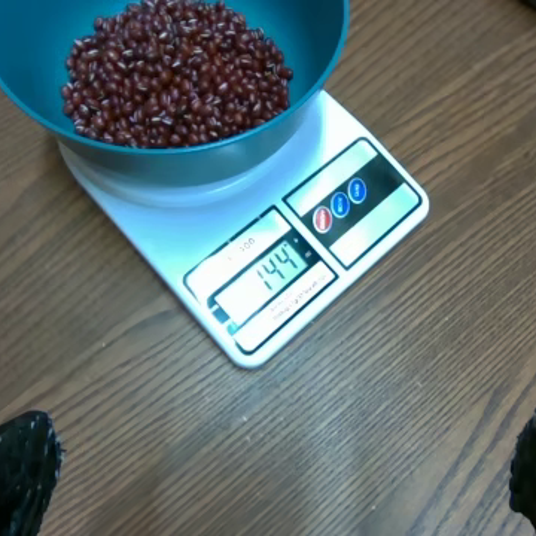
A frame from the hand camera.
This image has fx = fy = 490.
<question>Exercise: find the lateral displacement from the fingertips to the blue bowl at (27, 29). A rough figure will do.</question>
<answer>13 cm to the left</answer>
<question>You're trying to reach the white scale at (261, 240). Move left or right?</question>
<answer>left</answer>
<question>How much reach is still needed along the approach axis to get level with the blue bowl at (27, 29)? A rough figure will do.</question>
<answer>about 20 cm</answer>
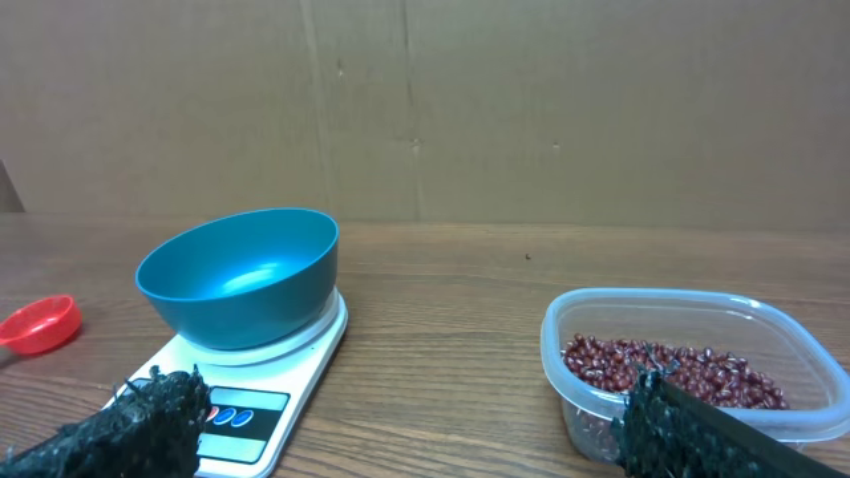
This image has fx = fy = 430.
<question>Exercise: find the lateral displacement from the fingertips to the blue bowl at (237, 279). A rough figure will do.</question>
<answer>19 cm to the left</answer>
<question>You're trying to reach the white scale at (260, 379). Move left or right?</question>
<answer>left</answer>
<question>How much reach is still needed along the approach axis to get level with the blue bowl at (237, 279)? A rough figure will do.</question>
<answer>about 30 cm</answer>
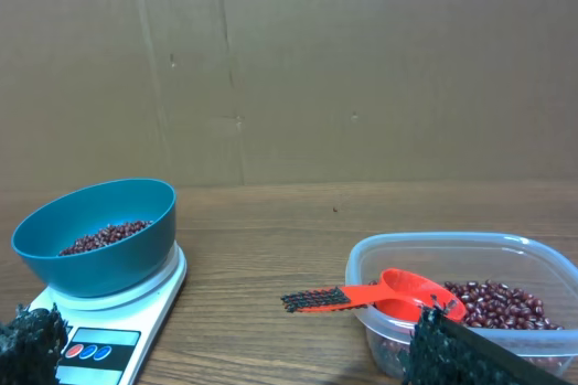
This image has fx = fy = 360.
<question>Exercise: find the lateral displacement from the fingertips to the blue bowl at (94, 274). A rough figure will do.</question>
<answer>13 cm to the left</answer>
<question>You're trying to reach the orange scoop at (415, 288). Move left or right?</question>
<answer>right</answer>
<question>How much reach is still needed along the approach axis to get level with the white scale at (116, 321)? A rough figure will do.</question>
<answer>about 19 cm</answer>
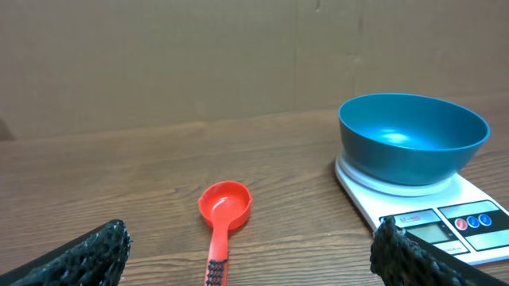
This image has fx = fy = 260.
<question>Exercise: find the lateral displacement from the fingertips to the orange scoop at (225, 201). A rough figure will do.</question>
<answer>4 cm to the left</answer>
<question>You're trying to reach the blue bowl at (414, 136). Move left or right?</question>
<answer>right</answer>
<question>How much reach is still needed along the approach axis to get level with the orange scoop at (225, 201)? A rough figure will do.</question>
<answer>about 20 cm</answer>
